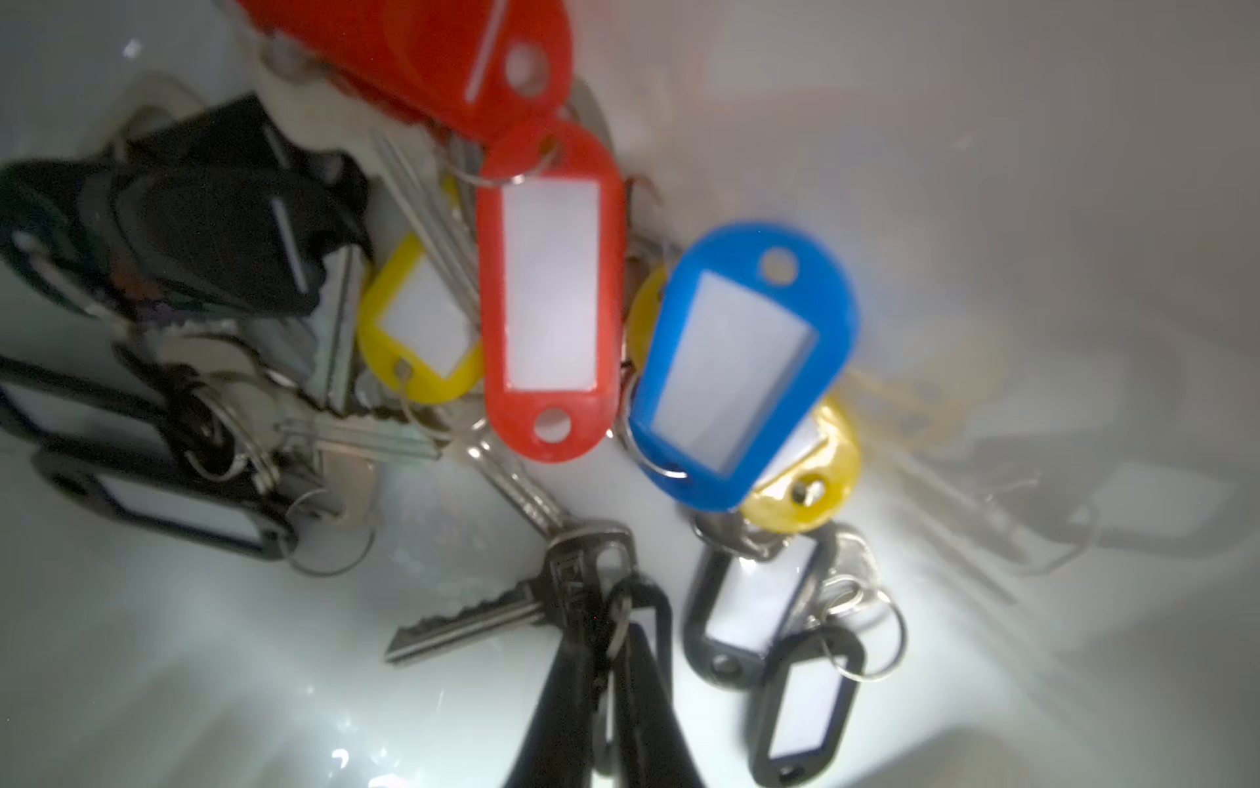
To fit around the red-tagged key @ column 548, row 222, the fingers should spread 21 mm.
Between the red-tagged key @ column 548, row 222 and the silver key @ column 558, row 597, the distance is 69 mm.
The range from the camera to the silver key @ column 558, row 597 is 91 mm.
